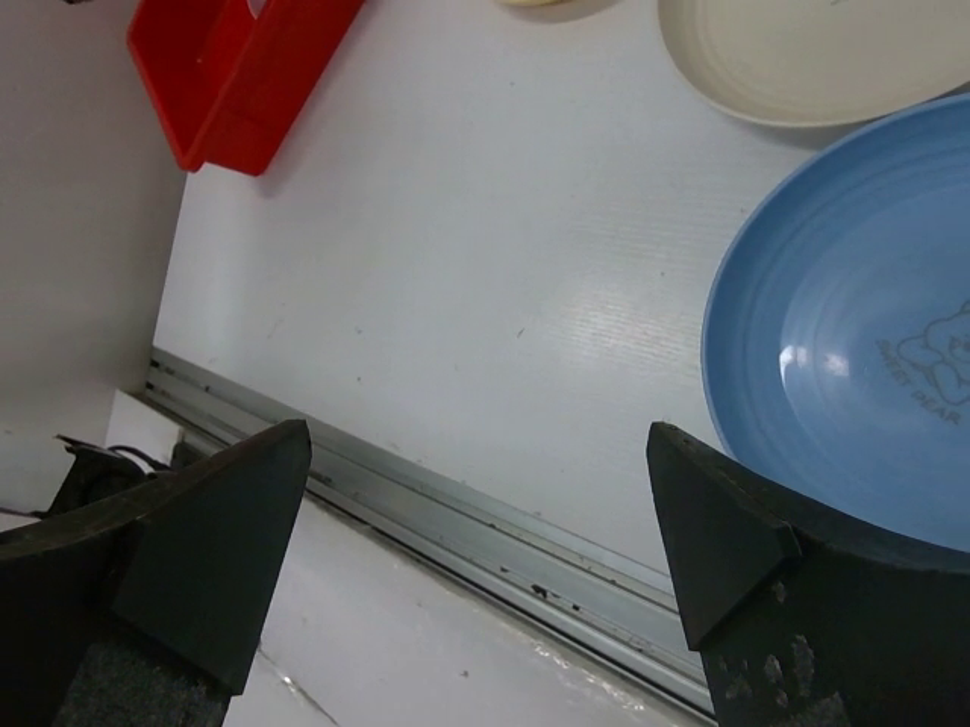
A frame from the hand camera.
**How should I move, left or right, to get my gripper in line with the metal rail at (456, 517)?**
left

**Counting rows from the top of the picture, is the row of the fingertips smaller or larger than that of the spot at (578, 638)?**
smaller

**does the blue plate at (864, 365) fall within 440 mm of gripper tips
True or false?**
true

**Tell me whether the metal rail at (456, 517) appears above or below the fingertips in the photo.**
below

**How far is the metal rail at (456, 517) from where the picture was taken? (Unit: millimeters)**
408 mm

